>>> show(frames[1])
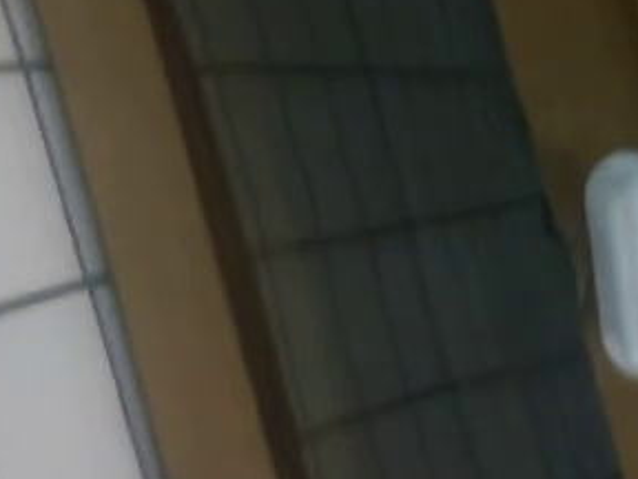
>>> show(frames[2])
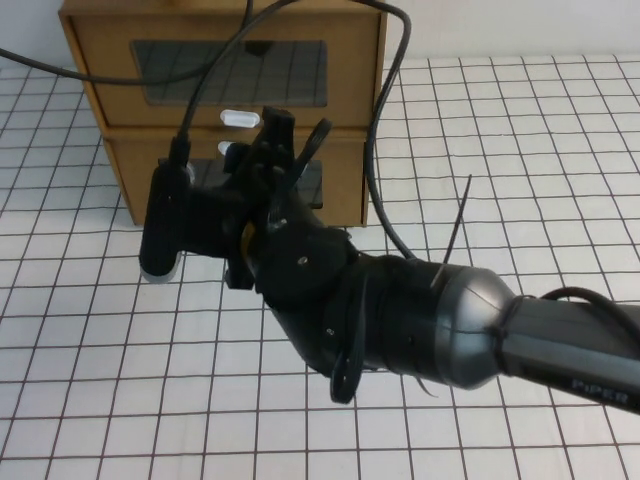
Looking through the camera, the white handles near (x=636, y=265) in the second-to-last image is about 235 mm away.
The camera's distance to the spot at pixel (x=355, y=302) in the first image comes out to 279 mm.
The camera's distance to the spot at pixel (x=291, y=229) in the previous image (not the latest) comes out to 284 mm.
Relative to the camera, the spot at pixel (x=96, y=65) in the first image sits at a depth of 300 mm.
